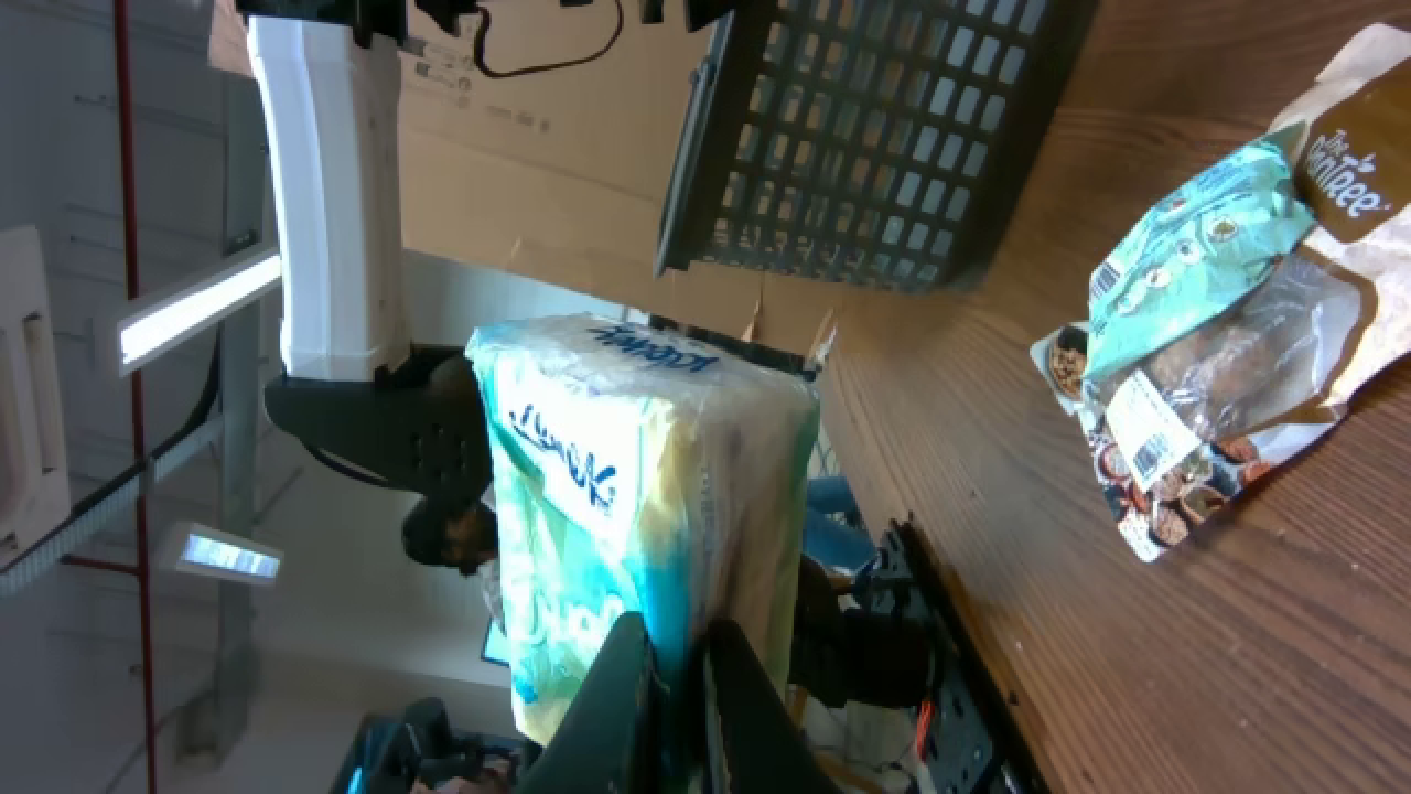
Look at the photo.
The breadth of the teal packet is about 6.1 cm.
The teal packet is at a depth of 30.9 cm.
